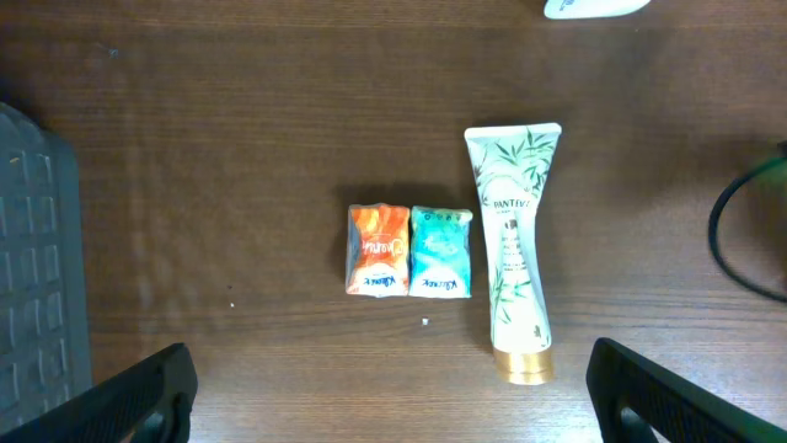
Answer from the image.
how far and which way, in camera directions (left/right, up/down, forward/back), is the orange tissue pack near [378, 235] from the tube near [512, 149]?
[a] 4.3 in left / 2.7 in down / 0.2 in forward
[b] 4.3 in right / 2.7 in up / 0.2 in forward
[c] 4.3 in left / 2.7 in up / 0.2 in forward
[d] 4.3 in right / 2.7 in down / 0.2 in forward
[a]
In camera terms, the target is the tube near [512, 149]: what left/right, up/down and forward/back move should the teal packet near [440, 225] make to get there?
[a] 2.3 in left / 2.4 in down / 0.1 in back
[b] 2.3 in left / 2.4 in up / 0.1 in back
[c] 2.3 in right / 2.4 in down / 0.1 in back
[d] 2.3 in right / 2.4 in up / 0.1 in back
[d]
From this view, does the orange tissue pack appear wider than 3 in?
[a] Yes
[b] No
[b]
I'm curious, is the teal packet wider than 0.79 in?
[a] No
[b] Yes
[b]
